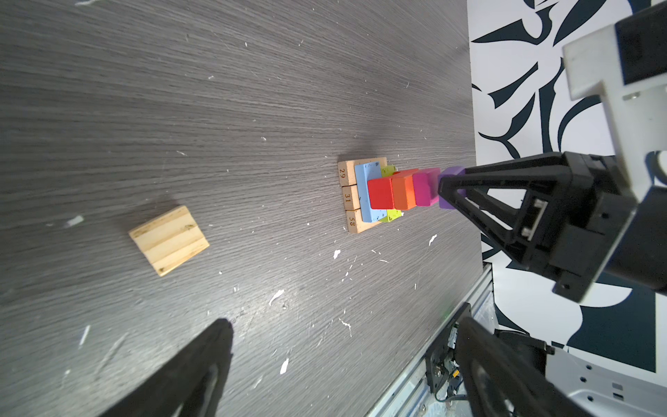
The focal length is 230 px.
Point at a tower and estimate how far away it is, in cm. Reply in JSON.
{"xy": [382, 195], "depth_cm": 23.6}
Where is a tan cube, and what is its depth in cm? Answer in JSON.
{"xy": [169, 240], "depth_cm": 14.0}
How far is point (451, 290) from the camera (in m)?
0.472
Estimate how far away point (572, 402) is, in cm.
5.8
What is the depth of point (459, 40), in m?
0.539
